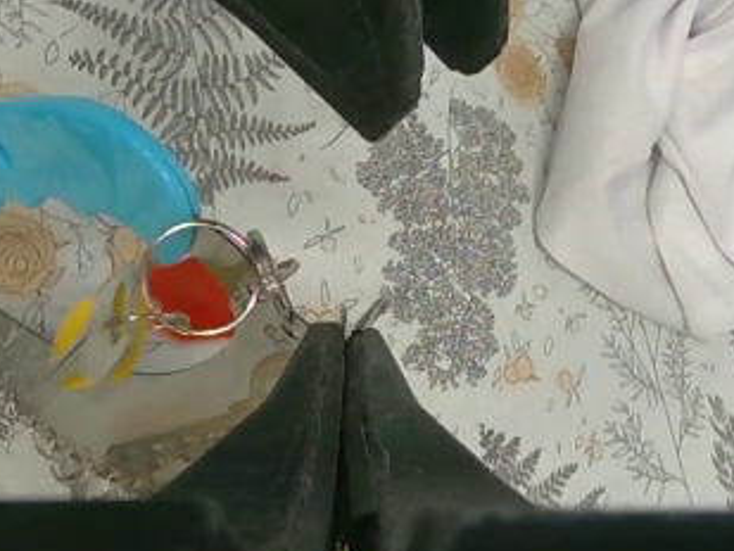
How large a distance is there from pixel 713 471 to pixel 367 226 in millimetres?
213

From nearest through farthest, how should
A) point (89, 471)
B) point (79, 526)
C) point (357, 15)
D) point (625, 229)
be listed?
point (79, 526), point (357, 15), point (89, 471), point (625, 229)

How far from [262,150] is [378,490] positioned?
287 mm

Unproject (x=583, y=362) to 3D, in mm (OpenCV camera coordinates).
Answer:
(97, 39, 421)

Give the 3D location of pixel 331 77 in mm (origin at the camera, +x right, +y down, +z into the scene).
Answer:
(-6, -31, 145)

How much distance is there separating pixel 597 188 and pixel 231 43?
6.57 inches

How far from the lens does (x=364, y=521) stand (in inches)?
3.04

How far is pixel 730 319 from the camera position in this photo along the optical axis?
0.461 m

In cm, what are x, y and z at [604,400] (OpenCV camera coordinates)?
(10.7, 5.6, 42.3)

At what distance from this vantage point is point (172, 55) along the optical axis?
1.144 ft

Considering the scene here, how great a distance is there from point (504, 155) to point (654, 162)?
9.0cm

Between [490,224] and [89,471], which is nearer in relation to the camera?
[89,471]

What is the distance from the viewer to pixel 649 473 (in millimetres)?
428

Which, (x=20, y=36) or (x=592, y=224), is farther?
(x=592, y=224)

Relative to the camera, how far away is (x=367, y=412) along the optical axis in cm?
10.6

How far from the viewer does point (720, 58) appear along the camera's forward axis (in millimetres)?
441

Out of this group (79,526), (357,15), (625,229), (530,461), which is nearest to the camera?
(79,526)

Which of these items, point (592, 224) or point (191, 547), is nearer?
point (191, 547)

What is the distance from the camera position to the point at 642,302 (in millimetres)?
435

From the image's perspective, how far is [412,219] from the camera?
0.390 meters

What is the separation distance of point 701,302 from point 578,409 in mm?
88

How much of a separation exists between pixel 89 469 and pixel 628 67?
0.921ft

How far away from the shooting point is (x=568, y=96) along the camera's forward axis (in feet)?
1.406
